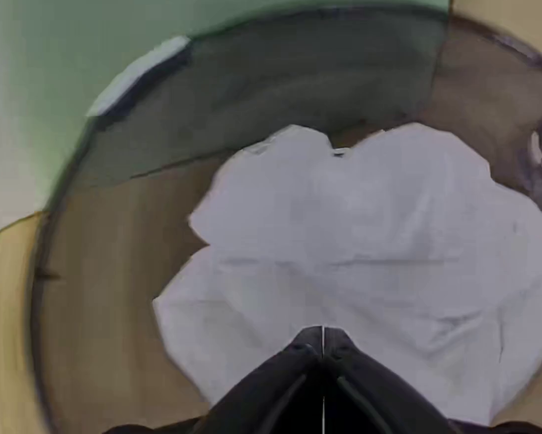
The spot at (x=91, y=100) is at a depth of 22 centimeters.
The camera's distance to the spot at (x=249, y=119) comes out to 27 centimeters.
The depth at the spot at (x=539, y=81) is 12 centimeters.
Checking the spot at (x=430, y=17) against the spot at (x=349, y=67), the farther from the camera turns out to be the spot at (x=349, y=67).
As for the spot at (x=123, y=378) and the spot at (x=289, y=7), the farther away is the spot at (x=123, y=378).
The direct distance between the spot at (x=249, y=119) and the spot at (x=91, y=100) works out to 15 centimeters.
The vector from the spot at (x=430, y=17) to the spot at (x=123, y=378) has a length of 41 centimeters.
